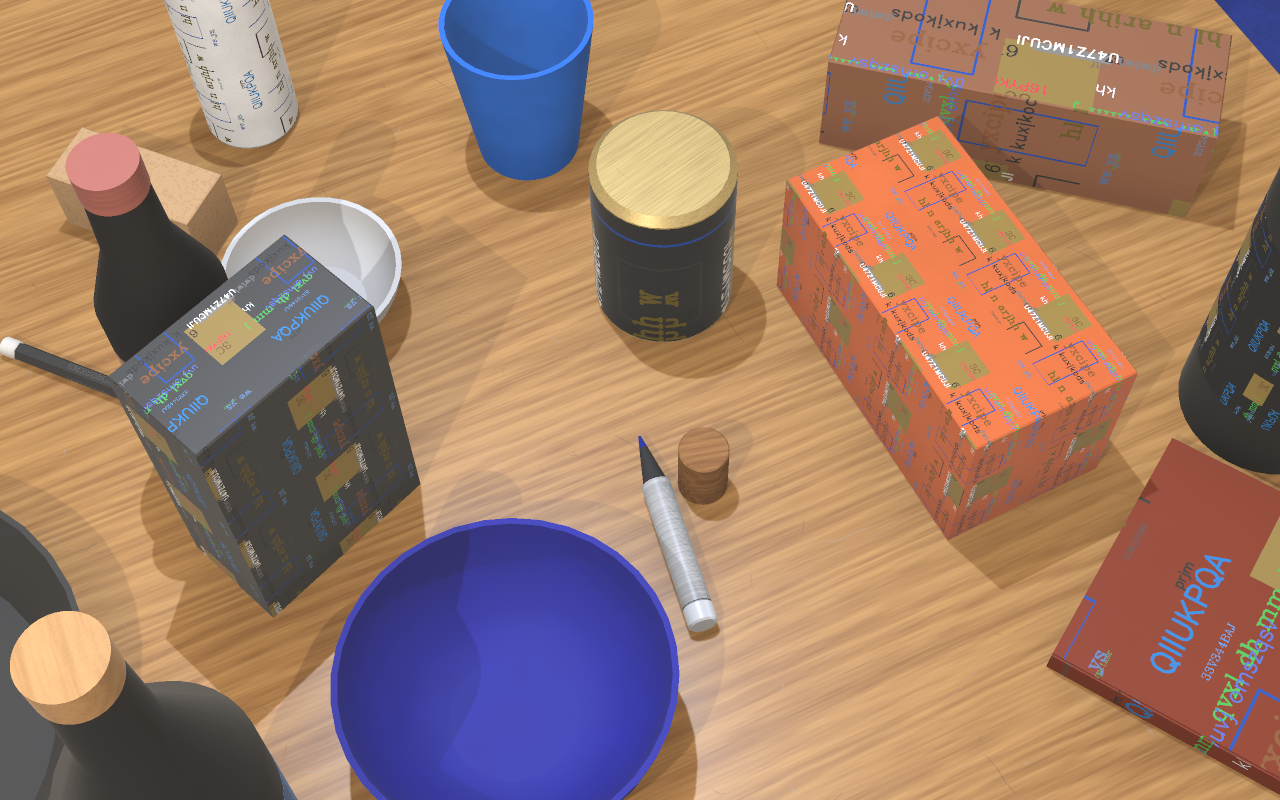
Give an estimate of the distance between the box at pixel x=273, y=422 and the can at pixel x=663, y=224. I need it in inches. around 8.5 in
Is the box at pixel x=273, y=422 more than 70 in from where the picture was taken? no
When you look at this picture and think about how far things are from the camera, which would you say is nearer, the cup at pixel x=521, y=107 or point x=234, y=483? point x=234, y=483
What distance separates the cup at pixel x=521, y=107 from the bowl at pixel x=505, y=669 in inches? around 11.7 in
How far is the bowl at pixel x=505, y=669 from me, looking through this camera in inches? around 32.7 in
Checking: how far is the can at pixel x=663, y=224 from my camera right now in inches? around 33.0 in
is point x=264, y=475 closer than 60 in to the camera yes
What's the camera depth reading for point x=663, y=287 in inches? around 34.7 in
